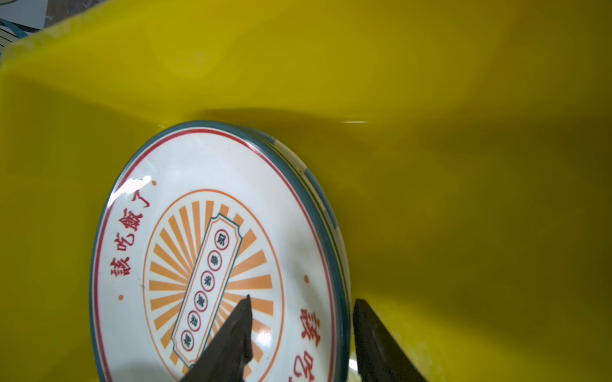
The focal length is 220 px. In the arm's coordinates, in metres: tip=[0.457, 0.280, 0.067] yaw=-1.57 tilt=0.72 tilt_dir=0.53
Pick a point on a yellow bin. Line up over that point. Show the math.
Yellow bin: at (402, 147)
Going straight down, the gripper lands at: (307, 300)
Offset right in the image ~ 0.048 m
Offset up in the image ~ 0.073 m
Image right, in the arm's axes = (cos(yaw), sin(yaw)) = (cos(-1.57), sin(-1.57)) = (0.001, -1.000)
Image up, in the arm's axes = (-sin(yaw), cos(yaw)) = (1.000, 0.001)
Move = offset right * image right + offset up * image up = 0.048 * (0.001, -1.000) + 0.073 * (1.000, 0.001) = (0.073, -0.048) m
Target = tip + move = (0.457, 0.280) + (0.073, -0.048) = (0.530, 0.232) m
Length of the move = sqrt(0.073**2 + (-0.048)**2) = 0.087 m
Lined up before the move (within 0.02 m)? 0.087 >= 0.02, so no
